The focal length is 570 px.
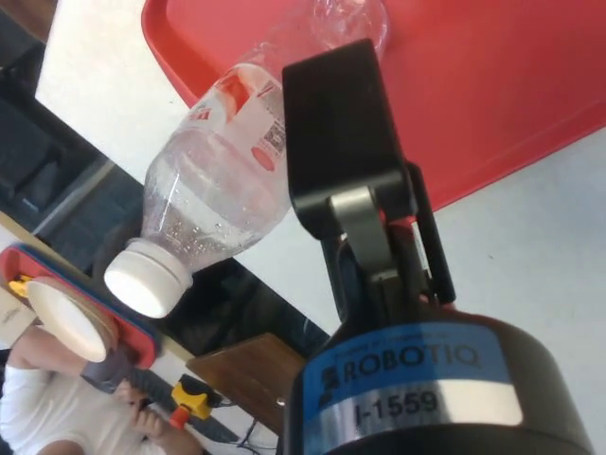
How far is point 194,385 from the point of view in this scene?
1.299 meters

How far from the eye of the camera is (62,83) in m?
0.575

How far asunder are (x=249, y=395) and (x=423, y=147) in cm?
84.3

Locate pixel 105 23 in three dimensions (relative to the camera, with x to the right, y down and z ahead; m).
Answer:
(-0.165, -0.178, 0.481)

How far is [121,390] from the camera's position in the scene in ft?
5.037

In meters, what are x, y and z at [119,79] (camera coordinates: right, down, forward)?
(-0.168, -0.144, 0.526)

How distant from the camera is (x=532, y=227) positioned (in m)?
0.428

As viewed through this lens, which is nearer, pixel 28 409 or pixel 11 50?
pixel 28 409

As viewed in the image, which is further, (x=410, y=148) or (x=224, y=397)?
(x=224, y=397)

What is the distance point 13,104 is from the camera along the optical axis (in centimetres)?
130.4

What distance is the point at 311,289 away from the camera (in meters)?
0.648

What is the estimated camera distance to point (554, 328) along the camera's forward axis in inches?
19.76

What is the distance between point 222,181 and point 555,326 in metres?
0.364

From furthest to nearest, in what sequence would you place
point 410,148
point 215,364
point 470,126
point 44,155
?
point 44,155, point 215,364, point 410,148, point 470,126

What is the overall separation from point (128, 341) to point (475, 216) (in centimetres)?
100.3

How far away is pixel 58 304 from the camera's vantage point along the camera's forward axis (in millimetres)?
1224

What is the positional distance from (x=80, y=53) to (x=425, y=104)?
12.80 inches

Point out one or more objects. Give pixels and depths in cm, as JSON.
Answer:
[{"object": "bottle", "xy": [222, 171], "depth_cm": 25.7}]
